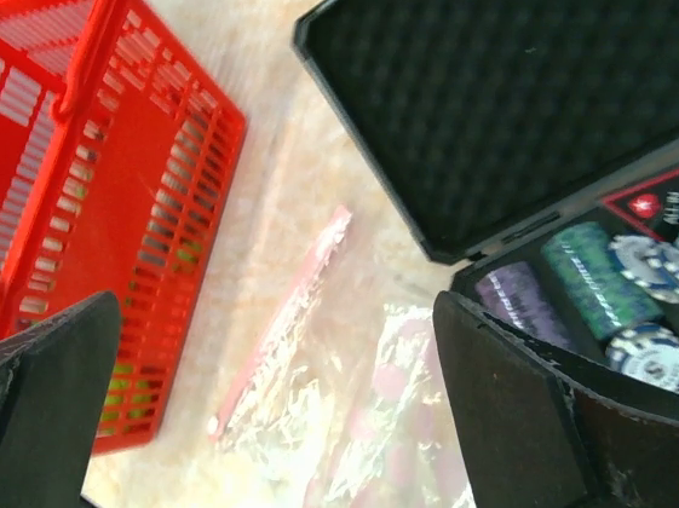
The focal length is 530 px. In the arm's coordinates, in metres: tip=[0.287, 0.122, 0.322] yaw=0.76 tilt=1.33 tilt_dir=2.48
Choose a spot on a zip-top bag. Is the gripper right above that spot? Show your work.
Zip-top bag: at (346, 440)
Spot straight below the gripper: (491, 396)
Offset right in the picture ~ -0.123 m
Offset up in the picture ~ -0.029 m
Picture right, in the arm's axes = (cos(yaw), sin(yaw)) = (cos(0.76), sin(0.76)) = (0.725, 0.689)
Picture up, in the arm's axes = (-sin(yaw), cos(yaw)) = (-0.689, 0.725)
Move = offset right * picture right + offset up * picture up = -0.123 * (0.725, 0.689) + (-0.029) * (-0.689, 0.725) = (-0.069, -0.106) m
New position = tip + move = (0.287, 0.122) + (-0.069, -0.106) = (0.218, 0.016) m
Length of the move = sqrt((-0.069)**2 + (-0.106)**2) = 0.126 m
Lined up (within 0.02 m)? 0.126 >= 0.02, so no
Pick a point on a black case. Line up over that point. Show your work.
Black case: at (552, 65)
Spot straight below the gripper: (491, 396)
Offset right in the picture ~ 0.090 m
Offset up in the picture ~ 0.202 m
Picture right, in the arm's axes = (cos(yaw), sin(yaw)) = (cos(0.76), sin(0.76)) = (0.725, 0.689)
Picture up, in the arm's axes = (-sin(yaw), cos(yaw)) = (-0.689, 0.725)
Move = offset right * picture right + offset up * picture up = 0.090 * (0.725, 0.689) + 0.202 * (-0.689, 0.725) = (-0.074, 0.208) m
New position = tip + move = (0.287, 0.122) + (-0.074, 0.208) = (0.213, 0.330) m
Length of the move = sqrt((-0.074)**2 + 0.208**2) = 0.221 m
Lined up already (within 0.02 m)? 0.221 >= 0.02, so no
